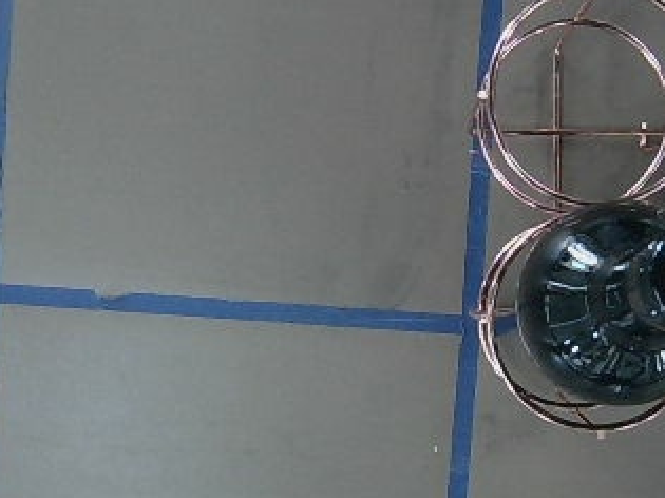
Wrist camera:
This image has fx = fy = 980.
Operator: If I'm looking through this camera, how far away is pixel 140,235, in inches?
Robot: about 20.0 inches
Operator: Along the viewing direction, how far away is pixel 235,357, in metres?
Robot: about 0.502 metres
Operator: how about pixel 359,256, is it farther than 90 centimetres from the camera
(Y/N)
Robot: N
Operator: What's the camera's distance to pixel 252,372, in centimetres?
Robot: about 50.1 centimetres
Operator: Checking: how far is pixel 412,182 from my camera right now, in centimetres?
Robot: about 49.3 centimetres
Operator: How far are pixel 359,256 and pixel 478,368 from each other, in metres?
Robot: about 0.082 metres
